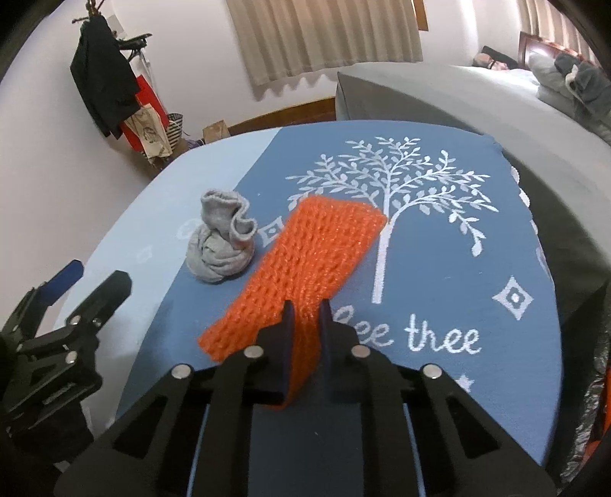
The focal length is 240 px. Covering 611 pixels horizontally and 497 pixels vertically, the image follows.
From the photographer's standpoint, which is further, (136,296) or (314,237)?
(136,296)

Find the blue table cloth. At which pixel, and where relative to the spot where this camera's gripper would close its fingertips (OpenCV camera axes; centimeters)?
[439, 268], offset (8.6, -2.5, 0.6)

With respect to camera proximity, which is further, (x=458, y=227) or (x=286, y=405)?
(x=458, y=227)

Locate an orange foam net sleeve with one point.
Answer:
[306,264]

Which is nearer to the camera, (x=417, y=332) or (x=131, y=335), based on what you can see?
(x=417, y=332)

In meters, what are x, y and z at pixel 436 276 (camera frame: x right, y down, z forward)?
(0.083, 0.016, 0.132)

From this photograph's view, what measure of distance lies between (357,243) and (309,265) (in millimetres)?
34

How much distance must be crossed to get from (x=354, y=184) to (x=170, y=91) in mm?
2089

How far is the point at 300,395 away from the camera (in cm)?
10.8

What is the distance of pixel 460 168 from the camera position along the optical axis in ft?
0.640

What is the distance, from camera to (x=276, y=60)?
1352 millimetres

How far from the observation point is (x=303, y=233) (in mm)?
161

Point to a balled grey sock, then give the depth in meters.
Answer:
(220, 245), 0.150 meters

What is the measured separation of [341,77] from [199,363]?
1566 mm

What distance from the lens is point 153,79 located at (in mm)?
1226

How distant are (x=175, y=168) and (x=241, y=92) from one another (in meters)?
1.669

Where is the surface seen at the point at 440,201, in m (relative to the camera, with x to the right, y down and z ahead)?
(0.113, -0.042, 0.172)

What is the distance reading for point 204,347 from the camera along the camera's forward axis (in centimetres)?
12.4

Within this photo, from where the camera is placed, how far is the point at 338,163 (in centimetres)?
24.0

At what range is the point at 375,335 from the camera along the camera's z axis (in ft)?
0.395
